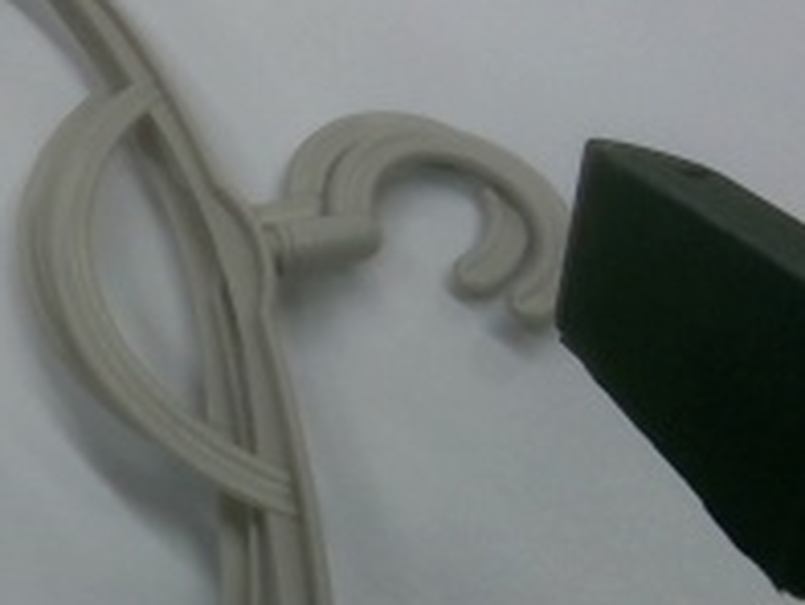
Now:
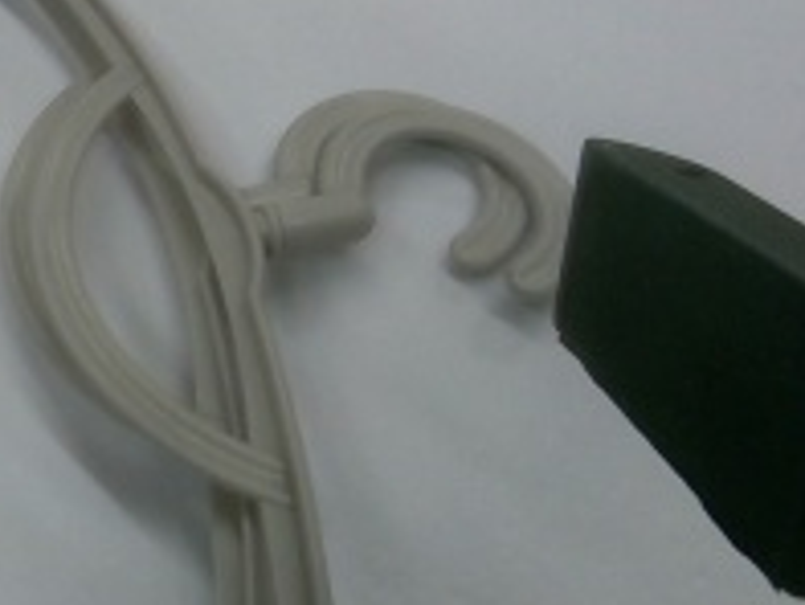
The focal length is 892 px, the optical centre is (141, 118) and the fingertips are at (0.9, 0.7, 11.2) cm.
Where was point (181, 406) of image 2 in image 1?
[192, 416]
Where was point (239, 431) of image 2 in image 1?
[247, 442]
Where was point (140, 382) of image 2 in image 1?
[153, 392]
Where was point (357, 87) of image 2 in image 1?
[368, 108]
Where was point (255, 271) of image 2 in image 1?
[266, 287]
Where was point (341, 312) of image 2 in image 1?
[347, 329]
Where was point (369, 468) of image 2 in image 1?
[371, 481]
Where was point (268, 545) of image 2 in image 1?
[273, 555]
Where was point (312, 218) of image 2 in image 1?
[321, 238]
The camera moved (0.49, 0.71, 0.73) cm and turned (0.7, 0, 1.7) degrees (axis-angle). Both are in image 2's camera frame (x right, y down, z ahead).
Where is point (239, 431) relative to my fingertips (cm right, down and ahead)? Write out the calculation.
In image 1: (247, 442)
Lens distortion: small
Corrected for the turn = (247, 442) rotated by (-0.7, 0, -1.7) degrees = (257, 451)
Disparity in y = 451 - 431 = 20 px
Pixels from centre = 451 - 118 = 333 px
Depth = (focal length × move down - pixels from centre × move ahead) / disparity = (892 × 0.71 - 333 × 0.73) / 20 = (633.32 - 243.09) / 20 = 390.23 / 20 = 19.5 cm
Right of the camera = (x - centre x) × depth / focal length = (239 - 141) × 19.5 / 892 = 2.1 cm
Down from the camera = (y - centre y) × depth / focal length = (431 - 118) × 19.5 / 892 = 6.8 cm
From the fingertips = (right, down, depth) - fingertips = (2.1, 6.8, 19.5) - (0.9, 0.7, 11.2) = (1.2, 6.1, 8.3) cm
Between the fingers? no
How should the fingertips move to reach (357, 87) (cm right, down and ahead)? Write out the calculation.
In image 1: (368, 108)
Lens distortion: small
Corrected for the turn = (368, 108) rotated by (-0.7, 0, -1.7) degrees = (368, 112)
Disparity in y = 112 - 87 = 25 px
Pixels from centre = 112 - 118 = -6 px
Depth = (focal length × move down - pixels from centre × move ahead) / disparity = (892 × 0.71 - (-6) × 0.73) / 25 = (633.32 - (-4.38)) / 25 = 637.7 / 25 = 25.5 cm
Right of the camera = (x - centre x) × depth / focal length = (357 - 141) × 25.5 / 892 = 6.2 cm
Down from the camera = (y - centre y) × depth / focal length = (87 - 118) × 25.5 / 892 = -0.9 cm
From the fingertips = (right, down, depth) - fingertips = (6.2, -0.9, 25.5) - (0.9, 0.7, 11.2) = (5.3, -1.6, 14.3) cm
Between the fingers? no
